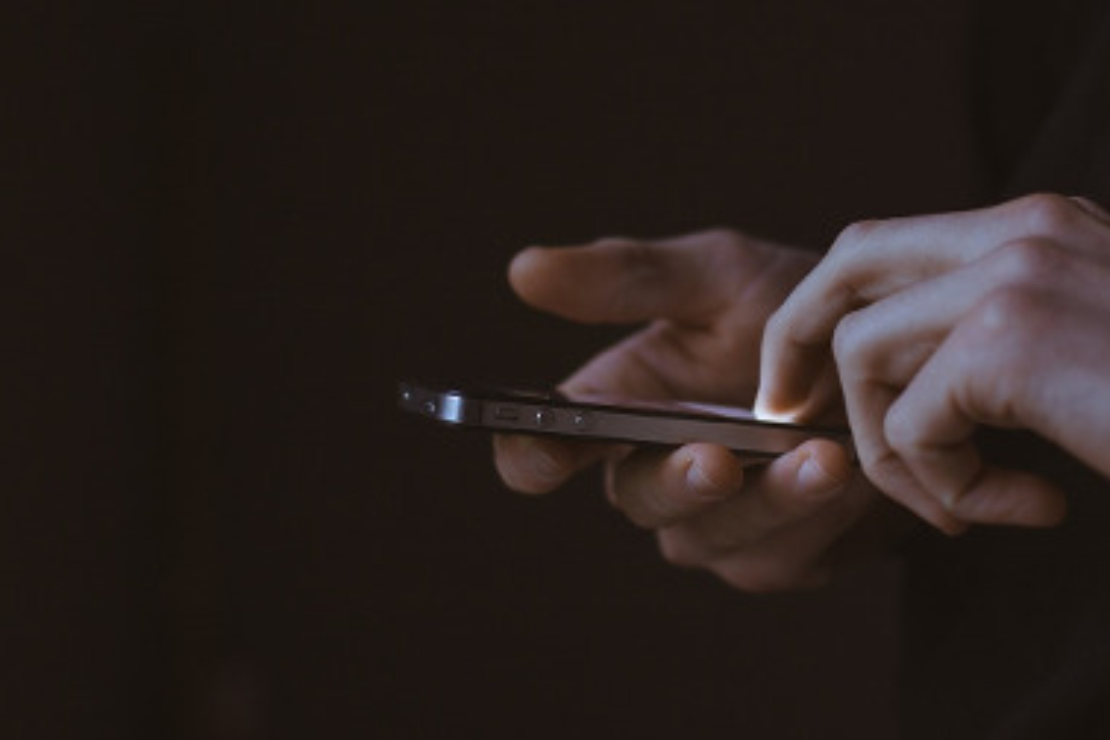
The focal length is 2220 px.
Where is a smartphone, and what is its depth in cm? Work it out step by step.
Position in the image: (612, 418)
Edge pixels: (400, 400), (847, 441)
Size in pixels = √((847 - 400)² + (441 - 400)²) = 449 px
Real size ≈ 11.5 cm
Distance = focal length · real size / size in pixels = 2220 · 11.5 / 449 = 56.9 cm
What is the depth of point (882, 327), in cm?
49.3
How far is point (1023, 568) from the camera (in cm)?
60.7
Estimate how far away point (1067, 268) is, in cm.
46.9
